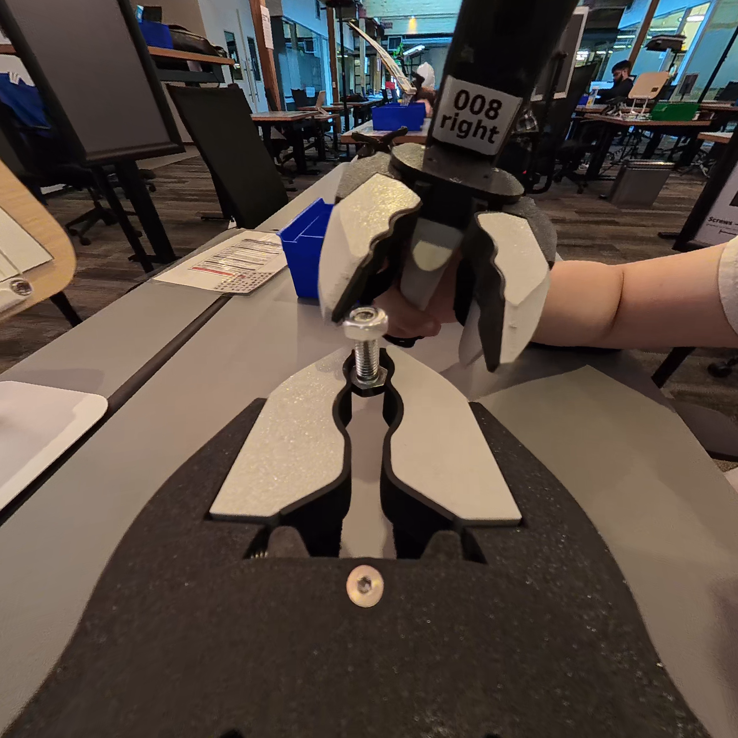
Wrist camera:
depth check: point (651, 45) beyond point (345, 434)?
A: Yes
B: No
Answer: A
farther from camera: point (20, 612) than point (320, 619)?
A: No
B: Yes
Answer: B
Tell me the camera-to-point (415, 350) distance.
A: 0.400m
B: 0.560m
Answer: A
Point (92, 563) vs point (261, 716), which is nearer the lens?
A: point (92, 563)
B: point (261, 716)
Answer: B
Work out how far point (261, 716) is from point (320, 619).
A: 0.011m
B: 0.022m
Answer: A
